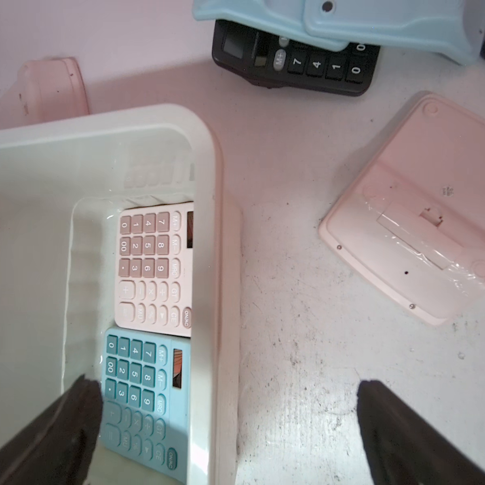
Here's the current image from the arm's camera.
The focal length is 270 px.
Is the calculator at (146, 371) positioned less than 30 centimeters from the arm's fingertips?
Answer:
yes
Required end-effector translation to the storage box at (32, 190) in cm?
Answer:
left: 18.1 centimeters, then up: 1.7 centimeters, then forward: 17.2 centimeters
